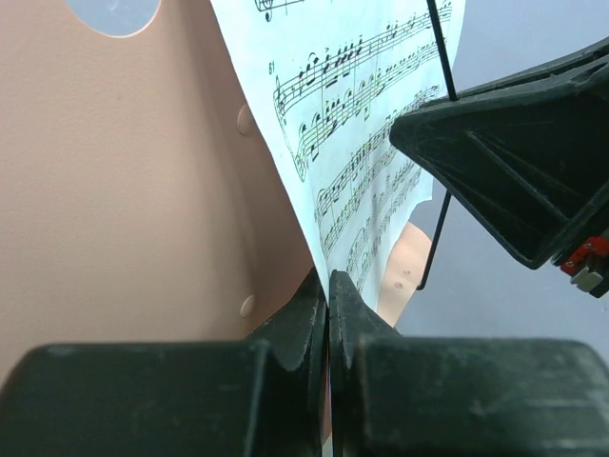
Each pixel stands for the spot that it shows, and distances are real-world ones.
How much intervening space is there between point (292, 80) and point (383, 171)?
0.338ft

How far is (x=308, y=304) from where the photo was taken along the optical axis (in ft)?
0.361

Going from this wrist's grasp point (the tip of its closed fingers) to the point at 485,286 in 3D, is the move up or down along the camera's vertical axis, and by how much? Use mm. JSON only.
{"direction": "down", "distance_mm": 76}

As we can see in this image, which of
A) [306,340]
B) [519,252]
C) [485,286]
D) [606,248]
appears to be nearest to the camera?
[306,340]

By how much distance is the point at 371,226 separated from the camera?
0.640 feet

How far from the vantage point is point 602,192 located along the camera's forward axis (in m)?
0.117

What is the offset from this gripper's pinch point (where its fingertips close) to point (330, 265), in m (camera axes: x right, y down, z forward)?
(0.001, -0.006, -0.003)

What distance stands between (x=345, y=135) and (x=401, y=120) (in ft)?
0.126

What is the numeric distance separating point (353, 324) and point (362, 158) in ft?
0.283

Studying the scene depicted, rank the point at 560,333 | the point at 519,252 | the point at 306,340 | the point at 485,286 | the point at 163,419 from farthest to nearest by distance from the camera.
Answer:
the point at 485,286 > the point at 560,333 > the point at 519,252 > the point at 306,340 > the point at 163,419

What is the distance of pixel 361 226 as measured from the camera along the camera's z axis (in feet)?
0.587

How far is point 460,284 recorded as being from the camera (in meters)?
0.694

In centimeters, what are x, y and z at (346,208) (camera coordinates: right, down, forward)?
(1.6, -0.8, 15.6)

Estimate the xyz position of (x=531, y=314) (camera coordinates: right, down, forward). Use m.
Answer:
(0.343, 0.130, 0.594)

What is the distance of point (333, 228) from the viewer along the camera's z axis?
146 mm

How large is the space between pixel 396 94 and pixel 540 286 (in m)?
0.519

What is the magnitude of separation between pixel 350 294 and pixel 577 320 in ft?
1.863

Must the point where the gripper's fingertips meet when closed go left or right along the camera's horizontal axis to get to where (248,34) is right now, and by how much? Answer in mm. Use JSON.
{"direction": "left", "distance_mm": 20}

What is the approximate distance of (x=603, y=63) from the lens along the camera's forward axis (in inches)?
4.34

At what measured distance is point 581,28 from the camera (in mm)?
479

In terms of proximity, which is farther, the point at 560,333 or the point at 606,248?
the point at 560,333

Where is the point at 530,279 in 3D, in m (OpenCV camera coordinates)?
(0.338, 0.076, 0.588)

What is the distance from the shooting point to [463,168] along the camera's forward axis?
0.156 m

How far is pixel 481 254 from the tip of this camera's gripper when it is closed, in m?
0.576

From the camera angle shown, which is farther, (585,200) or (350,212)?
(350,212)

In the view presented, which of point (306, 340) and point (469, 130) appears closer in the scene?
point (306, 340)

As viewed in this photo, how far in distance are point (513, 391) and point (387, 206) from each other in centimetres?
18.9
